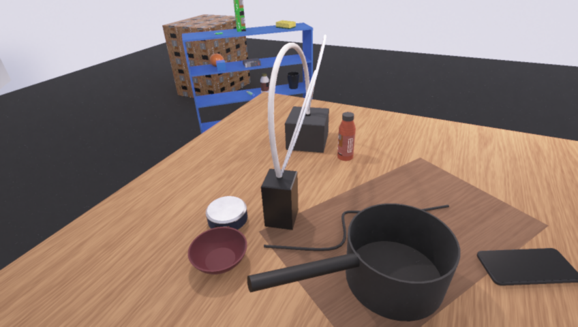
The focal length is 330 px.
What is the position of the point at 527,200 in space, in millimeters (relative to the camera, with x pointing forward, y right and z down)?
(733, 529, 82)

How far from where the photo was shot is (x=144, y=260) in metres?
0.626

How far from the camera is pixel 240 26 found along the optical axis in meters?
1.792

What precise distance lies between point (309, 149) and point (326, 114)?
0.110 meters

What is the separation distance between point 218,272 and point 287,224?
17.2cm

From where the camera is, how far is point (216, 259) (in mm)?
616

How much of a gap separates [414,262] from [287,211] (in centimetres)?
25.0

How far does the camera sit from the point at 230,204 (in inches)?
27.63

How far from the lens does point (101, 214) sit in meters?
0.739

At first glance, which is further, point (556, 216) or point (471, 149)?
point (471, 149)

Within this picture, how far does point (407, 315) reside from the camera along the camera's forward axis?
50.0cm

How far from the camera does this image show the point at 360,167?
0.863m

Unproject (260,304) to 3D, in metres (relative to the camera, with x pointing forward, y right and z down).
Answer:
(0.540, -0.046, 0.231)

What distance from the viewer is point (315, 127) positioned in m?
0.887

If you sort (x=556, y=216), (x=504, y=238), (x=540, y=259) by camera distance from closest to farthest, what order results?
1. (x=540, y=259)
2. (x=504, y=238)
3. (x=556, y=216)

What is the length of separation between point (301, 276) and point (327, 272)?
42 mm

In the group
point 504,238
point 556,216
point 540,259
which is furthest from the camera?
point 556,216

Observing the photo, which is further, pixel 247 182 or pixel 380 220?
pixel 247 182

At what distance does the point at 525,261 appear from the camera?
0.585m

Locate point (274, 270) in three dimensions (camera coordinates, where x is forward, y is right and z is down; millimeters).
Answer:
(452, -20, 147)

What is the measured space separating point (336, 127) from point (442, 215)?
1.502 feet

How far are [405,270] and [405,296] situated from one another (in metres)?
0.116

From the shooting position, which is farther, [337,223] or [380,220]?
[337,223]
